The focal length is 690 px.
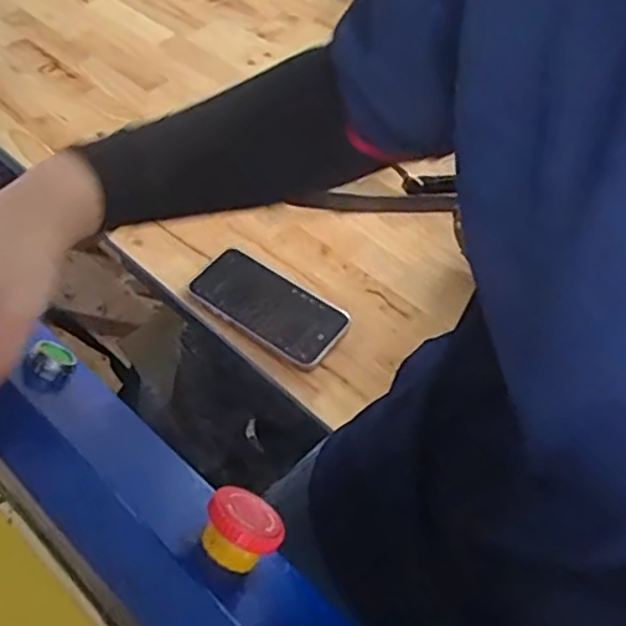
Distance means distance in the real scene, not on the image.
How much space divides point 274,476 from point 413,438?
551 mm

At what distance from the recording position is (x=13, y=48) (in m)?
0.97

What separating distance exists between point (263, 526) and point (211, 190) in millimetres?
198

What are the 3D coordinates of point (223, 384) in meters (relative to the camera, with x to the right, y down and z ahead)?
(-0.129, 0.103, 0.989)

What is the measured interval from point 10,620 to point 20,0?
1.06 metres

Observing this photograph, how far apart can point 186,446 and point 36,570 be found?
0.73m

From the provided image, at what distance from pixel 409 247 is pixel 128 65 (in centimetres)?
50.6

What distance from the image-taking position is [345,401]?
64.0 centimetres

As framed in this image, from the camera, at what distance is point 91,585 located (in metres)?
0.27

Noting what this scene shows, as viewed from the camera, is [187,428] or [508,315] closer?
[508,315]

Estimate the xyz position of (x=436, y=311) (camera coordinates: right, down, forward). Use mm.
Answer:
(122, -1, 698)

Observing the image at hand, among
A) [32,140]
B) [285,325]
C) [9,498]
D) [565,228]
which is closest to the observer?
[565,228]

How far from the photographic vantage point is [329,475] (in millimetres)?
514

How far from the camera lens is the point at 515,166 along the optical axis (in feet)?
0.86

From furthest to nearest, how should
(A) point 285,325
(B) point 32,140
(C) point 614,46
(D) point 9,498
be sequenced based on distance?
(B) point 32,140
(A) point 285,325
(D) point 9,498
(C) point 614,46

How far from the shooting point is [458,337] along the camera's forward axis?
437mm

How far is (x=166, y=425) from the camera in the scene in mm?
1019

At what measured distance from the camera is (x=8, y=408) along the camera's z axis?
1.149 feet

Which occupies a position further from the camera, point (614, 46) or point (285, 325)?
point (285, 325)

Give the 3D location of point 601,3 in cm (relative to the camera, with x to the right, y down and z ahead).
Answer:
(8.4, -9.0, 20.7)

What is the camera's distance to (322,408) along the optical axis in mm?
637

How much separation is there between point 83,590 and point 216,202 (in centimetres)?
23.3
